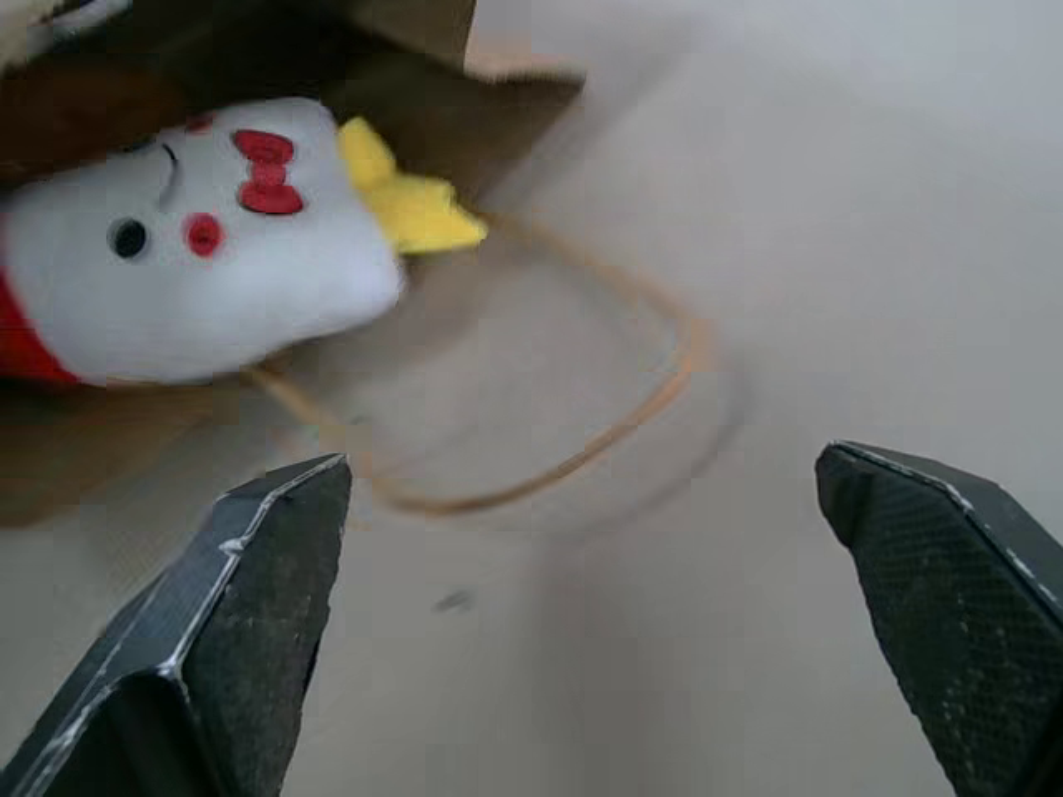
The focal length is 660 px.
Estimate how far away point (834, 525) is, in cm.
9.7
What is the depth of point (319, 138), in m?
0.17
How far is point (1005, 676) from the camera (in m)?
0.06
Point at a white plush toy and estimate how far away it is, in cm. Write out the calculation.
Pixel: (220, 244)
Opposite edges: (137, 148), (218, 372)
Size in the image = √((218 - 137)² + (372 - 148)²) = 238 px
Actual size ≈ 5.9 cm
Depth = focal length · actual size / size in the image = 660 · 5.9 / 238 = 16.4 cm
